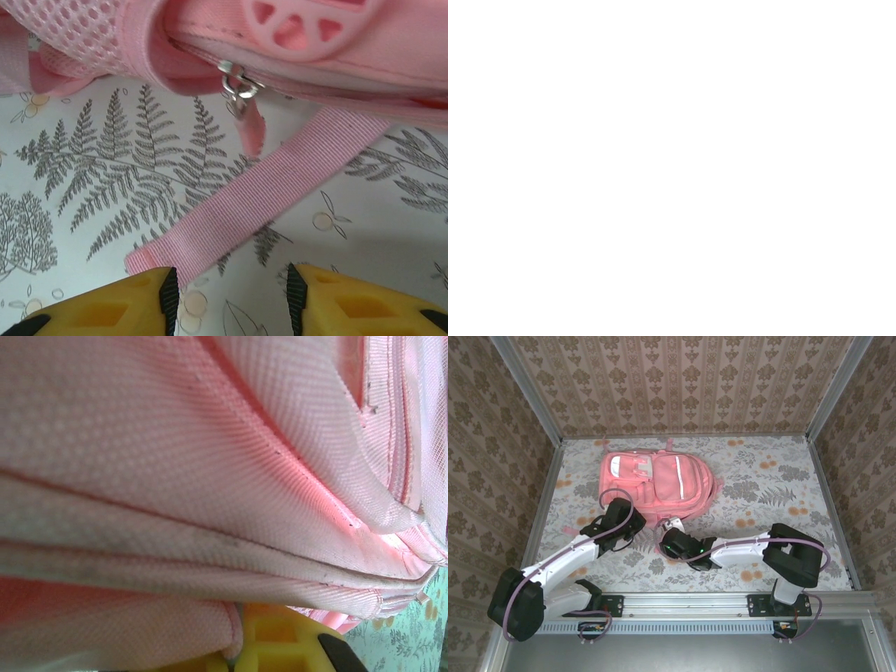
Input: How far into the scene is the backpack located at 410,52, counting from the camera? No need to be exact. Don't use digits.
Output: Sixty-nine millimetres
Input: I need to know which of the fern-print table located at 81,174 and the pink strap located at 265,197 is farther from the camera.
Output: The fern-print table
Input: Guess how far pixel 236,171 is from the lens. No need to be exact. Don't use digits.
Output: One hundred forty-six millimetres
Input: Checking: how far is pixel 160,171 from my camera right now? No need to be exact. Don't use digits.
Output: One hundred fifty-four millimetres
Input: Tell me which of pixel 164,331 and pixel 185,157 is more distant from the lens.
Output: Pixel 185,157
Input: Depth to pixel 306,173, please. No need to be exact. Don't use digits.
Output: One hundred thirty-nine millimetres
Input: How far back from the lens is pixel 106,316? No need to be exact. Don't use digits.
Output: Seventy-two millimetres
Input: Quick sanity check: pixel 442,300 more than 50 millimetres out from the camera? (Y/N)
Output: Y
